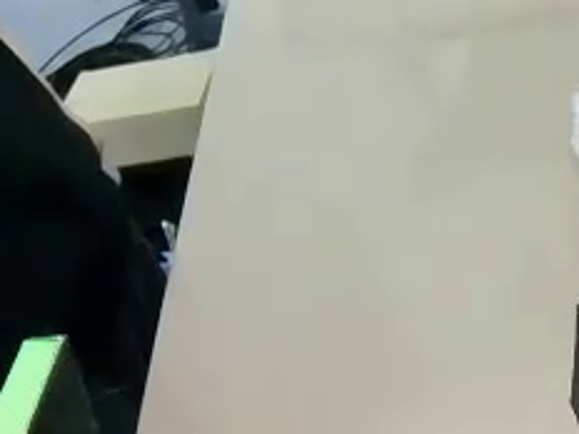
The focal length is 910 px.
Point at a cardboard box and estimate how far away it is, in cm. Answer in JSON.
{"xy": [141, 110], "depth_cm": 176.3}
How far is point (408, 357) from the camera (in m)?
0.53
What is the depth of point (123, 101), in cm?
180.5
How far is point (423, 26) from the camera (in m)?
0.73
